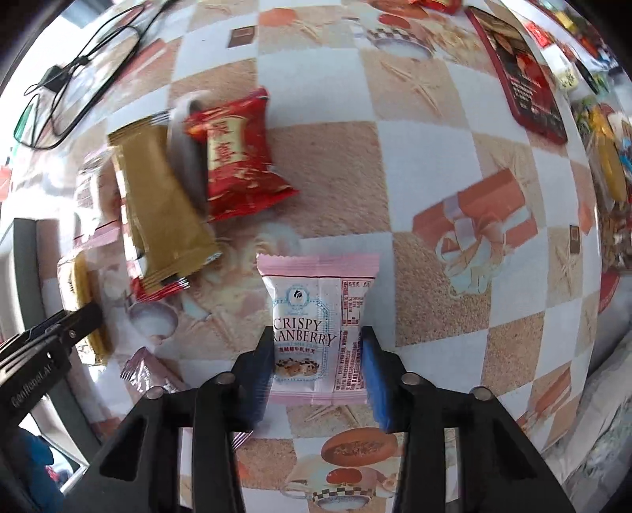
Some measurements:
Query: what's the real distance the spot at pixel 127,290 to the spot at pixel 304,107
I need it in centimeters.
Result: 15.8 cm
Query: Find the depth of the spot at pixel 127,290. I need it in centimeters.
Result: 12.4 cm
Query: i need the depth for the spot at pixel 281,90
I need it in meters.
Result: 0.114 m
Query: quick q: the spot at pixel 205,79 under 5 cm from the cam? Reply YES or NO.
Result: NO
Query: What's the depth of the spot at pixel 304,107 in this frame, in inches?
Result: 4.5 in
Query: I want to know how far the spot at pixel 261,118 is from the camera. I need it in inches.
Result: 4.0 in
